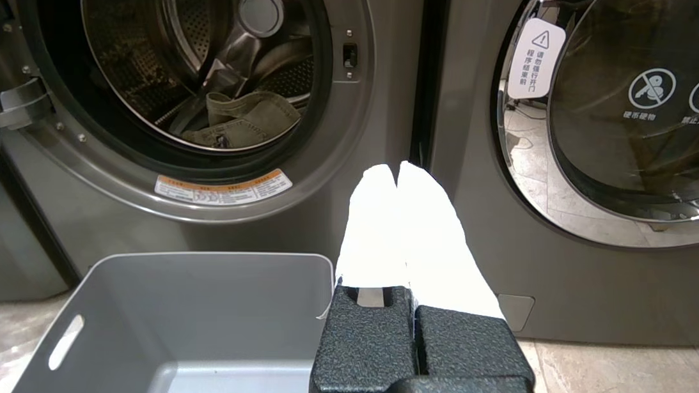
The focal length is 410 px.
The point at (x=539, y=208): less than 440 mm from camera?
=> nope
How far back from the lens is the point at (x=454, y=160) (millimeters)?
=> 648 mm
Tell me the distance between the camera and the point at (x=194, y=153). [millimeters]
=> 809 mm
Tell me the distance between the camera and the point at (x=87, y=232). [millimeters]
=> 798 mm
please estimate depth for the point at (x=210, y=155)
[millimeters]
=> 804 mm
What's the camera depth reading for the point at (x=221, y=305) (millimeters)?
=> 748 mm
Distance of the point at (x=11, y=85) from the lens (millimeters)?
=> 646 mm
